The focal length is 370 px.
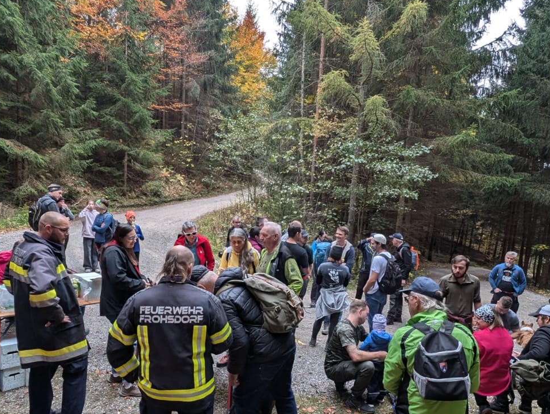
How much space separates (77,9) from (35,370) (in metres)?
20.5

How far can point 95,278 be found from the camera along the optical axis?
5.55 metres

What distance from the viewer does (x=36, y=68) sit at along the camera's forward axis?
14427mm

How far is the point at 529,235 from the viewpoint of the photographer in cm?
1938

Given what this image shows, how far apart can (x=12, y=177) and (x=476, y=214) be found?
22.6m

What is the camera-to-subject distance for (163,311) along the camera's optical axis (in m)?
2.81

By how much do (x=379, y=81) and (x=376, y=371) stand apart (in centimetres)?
1199

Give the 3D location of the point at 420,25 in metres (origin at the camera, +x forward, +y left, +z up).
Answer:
(13.42, -4.96, 6.03)

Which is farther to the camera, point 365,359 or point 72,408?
point 365,359

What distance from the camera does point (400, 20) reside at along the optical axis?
1278 centimetres

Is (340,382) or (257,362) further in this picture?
(340,382)

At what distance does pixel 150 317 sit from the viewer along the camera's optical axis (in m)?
2.79

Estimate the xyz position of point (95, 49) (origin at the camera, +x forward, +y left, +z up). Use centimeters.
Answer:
(1983, 886, 764)

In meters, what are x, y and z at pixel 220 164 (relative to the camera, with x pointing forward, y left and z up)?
(25.72, 3.60, 2.69)

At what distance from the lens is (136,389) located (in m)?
4.69

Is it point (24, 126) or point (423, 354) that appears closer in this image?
point (423, 354)

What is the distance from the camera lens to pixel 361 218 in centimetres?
1546

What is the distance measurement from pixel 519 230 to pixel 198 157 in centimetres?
2215

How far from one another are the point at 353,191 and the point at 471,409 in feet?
28.9

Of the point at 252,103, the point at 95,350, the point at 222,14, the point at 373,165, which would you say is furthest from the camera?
the point at 222,14

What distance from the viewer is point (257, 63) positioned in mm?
31341

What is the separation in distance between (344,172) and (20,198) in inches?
502

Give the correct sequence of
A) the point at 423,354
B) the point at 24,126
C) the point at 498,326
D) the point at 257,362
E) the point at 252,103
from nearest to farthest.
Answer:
the point at 423,354, the point at 257,362, the point at 498,326, the point at 24,126, the point at 252,103
